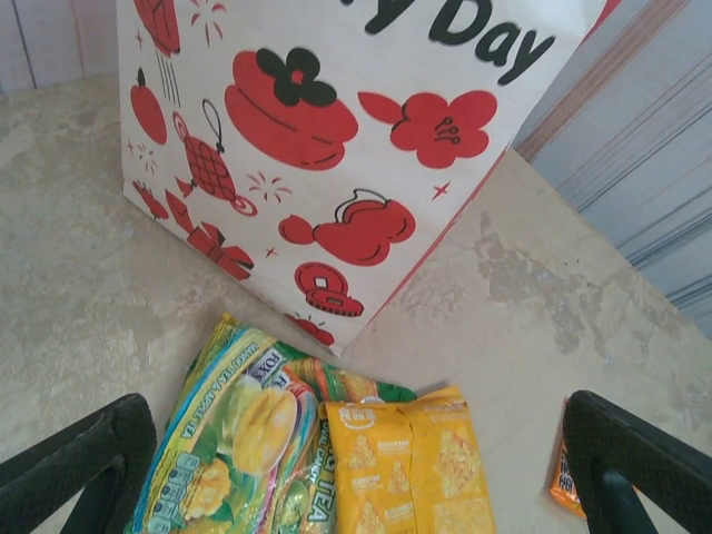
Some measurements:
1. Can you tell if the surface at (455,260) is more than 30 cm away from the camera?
yes
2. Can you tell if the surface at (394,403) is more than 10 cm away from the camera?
yes
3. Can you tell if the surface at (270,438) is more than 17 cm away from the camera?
yes
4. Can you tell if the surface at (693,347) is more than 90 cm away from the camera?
no
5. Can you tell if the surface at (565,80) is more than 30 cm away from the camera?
yes
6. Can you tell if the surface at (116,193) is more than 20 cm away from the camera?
yes
